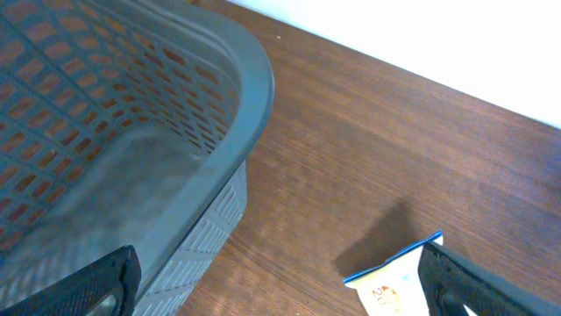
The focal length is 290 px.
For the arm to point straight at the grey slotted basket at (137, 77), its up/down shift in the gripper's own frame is 1.0 cm up.
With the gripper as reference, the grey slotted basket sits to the left.
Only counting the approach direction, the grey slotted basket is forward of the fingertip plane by 27.9 cm.
